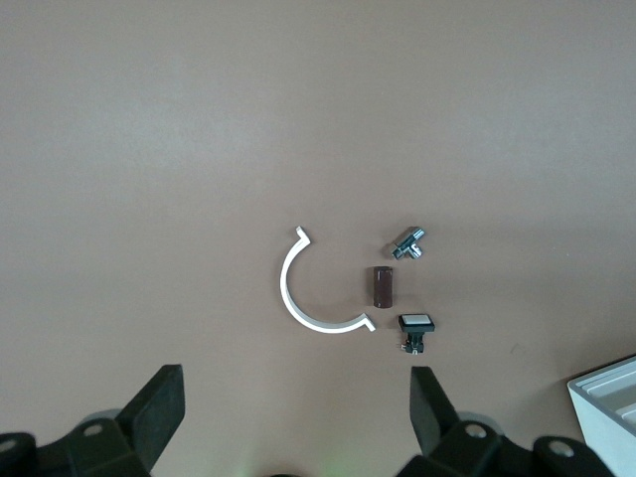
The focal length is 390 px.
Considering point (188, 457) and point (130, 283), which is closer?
point (130, 283)

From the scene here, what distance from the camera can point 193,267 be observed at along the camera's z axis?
599mm

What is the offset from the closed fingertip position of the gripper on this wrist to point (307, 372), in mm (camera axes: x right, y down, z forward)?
(-12, 151, 471)

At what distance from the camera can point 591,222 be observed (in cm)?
60.6

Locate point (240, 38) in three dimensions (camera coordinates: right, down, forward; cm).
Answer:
(-11.3, -29.0, 54.2)

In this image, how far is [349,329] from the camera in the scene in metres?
0.606

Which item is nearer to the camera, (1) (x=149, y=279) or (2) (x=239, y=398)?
(1) (x=149, y=279)

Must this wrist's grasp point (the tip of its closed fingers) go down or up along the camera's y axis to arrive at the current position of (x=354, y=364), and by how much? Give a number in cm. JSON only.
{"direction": "down", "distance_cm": 13.8}

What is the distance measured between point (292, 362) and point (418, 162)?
37.5 centimetres

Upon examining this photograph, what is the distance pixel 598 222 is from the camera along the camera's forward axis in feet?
1.991

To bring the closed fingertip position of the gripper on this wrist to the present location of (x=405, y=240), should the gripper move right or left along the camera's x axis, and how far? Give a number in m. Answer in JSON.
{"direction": "right", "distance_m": 0.139}

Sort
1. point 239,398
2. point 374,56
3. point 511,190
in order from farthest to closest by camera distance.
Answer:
point 239,398 > point 511,190 > point 374,56

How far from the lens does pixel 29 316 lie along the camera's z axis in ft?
1.983

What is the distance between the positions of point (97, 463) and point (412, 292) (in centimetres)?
55.9

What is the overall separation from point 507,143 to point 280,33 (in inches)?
14.60

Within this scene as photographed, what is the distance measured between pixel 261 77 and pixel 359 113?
0.150 metres

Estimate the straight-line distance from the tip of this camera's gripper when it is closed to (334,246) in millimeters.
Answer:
439

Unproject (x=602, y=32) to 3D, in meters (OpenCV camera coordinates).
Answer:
(0.407, -0.305, 0.554)

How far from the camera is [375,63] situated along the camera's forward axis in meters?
0.553

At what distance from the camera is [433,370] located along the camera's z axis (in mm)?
640

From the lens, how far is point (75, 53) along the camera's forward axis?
0.540m

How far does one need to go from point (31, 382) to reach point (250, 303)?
1.265 feet

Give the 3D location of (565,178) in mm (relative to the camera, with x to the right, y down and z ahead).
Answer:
(379, -100, 592)

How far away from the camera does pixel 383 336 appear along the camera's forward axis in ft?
2.058

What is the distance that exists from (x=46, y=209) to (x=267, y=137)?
0.352 m

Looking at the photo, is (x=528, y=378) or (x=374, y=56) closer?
(x=374, y=56)

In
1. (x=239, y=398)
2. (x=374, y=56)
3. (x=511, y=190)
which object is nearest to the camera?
(x=374, y=56)
